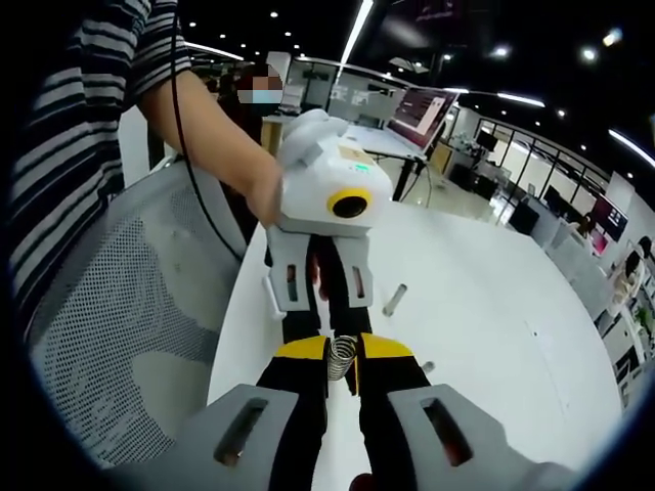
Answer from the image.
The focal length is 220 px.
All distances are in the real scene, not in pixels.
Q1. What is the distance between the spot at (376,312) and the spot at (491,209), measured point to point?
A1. approx. 191 in

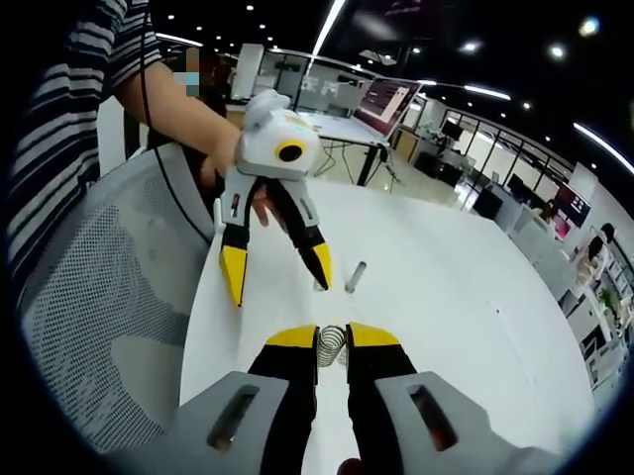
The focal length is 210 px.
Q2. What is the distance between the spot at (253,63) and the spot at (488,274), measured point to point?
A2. approx. 261 in

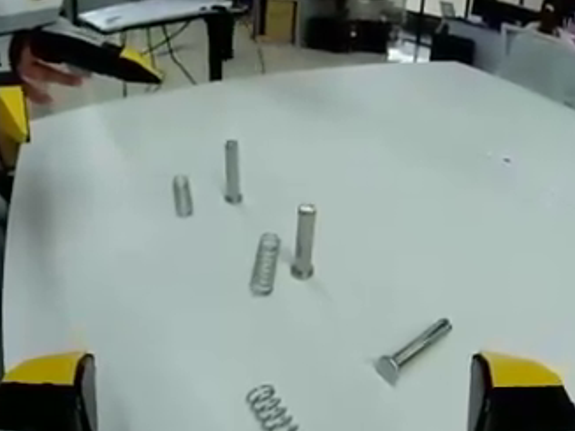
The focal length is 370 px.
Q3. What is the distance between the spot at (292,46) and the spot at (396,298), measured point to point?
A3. approx. 203 in

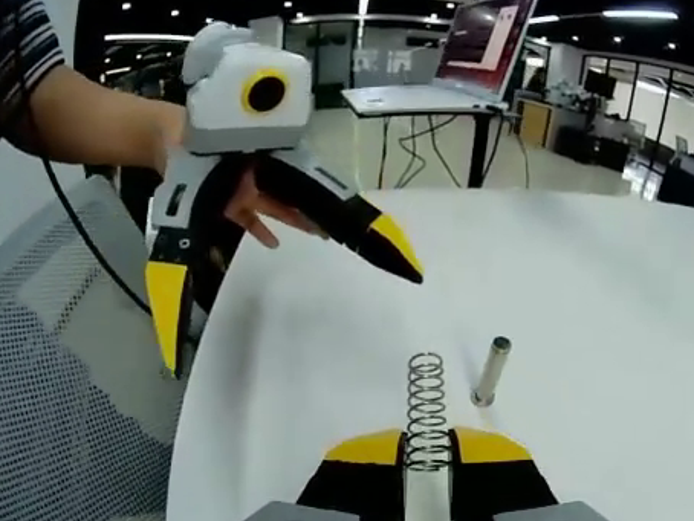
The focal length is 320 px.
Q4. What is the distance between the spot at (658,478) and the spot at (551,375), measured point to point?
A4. approx. 5 in

